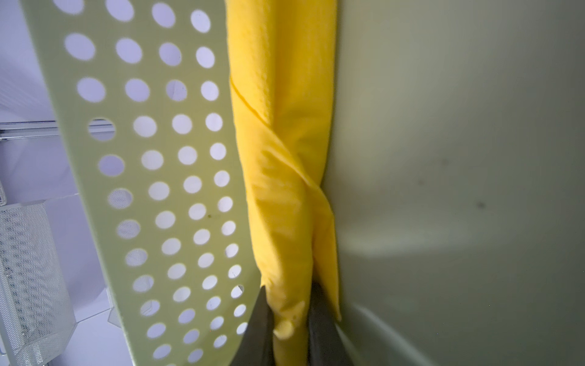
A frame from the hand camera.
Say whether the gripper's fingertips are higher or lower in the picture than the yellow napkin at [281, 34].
In the picture, the gripper's fingertips appear lower than the yellow napkin at [281, 34].
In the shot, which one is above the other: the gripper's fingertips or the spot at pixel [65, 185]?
The spot at pixel [65, 185] appears above the gripper's fingertips in the shot.
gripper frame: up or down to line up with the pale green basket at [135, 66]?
You'd move up.
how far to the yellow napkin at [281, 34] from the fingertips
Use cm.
9.6 cm.
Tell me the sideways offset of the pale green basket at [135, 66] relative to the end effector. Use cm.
It's 6.4 cm left.
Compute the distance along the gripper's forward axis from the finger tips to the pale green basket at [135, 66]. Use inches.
1.4 in along the approach axis.
